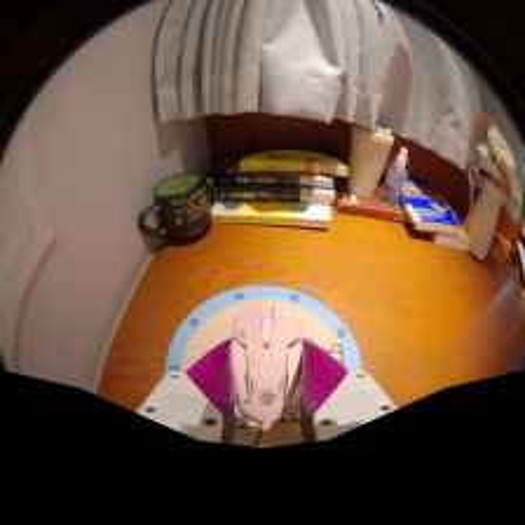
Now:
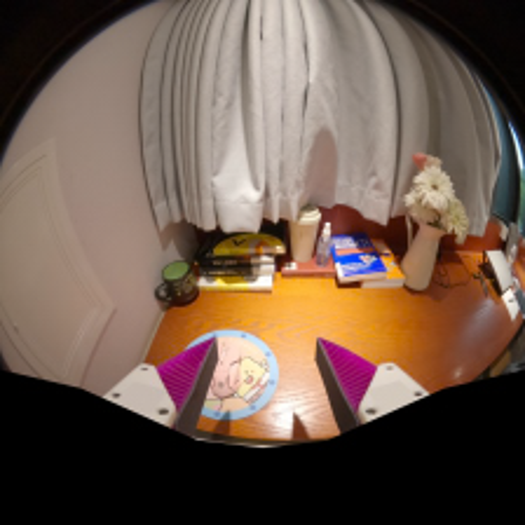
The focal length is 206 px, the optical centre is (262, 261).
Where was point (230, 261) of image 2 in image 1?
[266, 179]
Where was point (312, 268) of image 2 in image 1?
[377, 206]
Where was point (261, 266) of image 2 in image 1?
[314, 189]
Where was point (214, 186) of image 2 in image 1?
[264, 52]
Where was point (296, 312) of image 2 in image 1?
[370, 263]
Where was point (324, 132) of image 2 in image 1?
[402, 50]
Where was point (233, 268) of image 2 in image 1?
[270, 189]
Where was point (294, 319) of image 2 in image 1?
[369, 274]
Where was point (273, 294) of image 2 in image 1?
[330, 233]
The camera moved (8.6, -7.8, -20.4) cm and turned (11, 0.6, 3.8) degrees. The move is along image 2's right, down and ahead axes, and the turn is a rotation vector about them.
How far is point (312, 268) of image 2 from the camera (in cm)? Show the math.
Same point in image 1: (377, 206)
Lens distortion: too large to triangulate
Depth ≈ 58.7 cm
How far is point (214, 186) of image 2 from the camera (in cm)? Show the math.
Same point in image 1: (264, 52)
Lens distortion: too large to triangulate
Depth ≈ 40.5 cm
